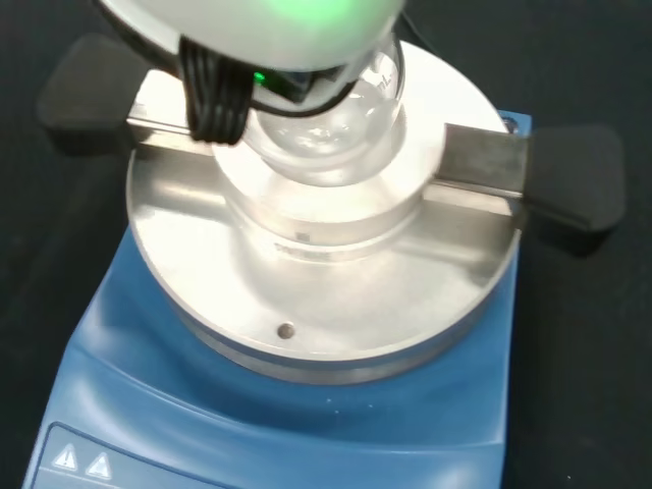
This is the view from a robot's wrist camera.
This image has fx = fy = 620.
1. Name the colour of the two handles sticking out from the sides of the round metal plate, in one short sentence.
The two handles are black.
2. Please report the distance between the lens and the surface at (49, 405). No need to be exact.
~22 cm
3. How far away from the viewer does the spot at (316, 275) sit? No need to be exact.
~21 cm
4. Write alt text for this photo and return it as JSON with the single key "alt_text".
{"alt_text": "A clear glass vessel sits in a round silver metal holder with two dark handles, on top of a blue device, with part of a white gripper above it."}
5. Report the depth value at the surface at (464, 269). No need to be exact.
~22 cm
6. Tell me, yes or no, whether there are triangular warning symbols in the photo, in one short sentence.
Yes, there are two triangular warning symbols at the bottom left.
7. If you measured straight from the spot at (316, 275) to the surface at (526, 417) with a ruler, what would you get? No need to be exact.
~13 cm
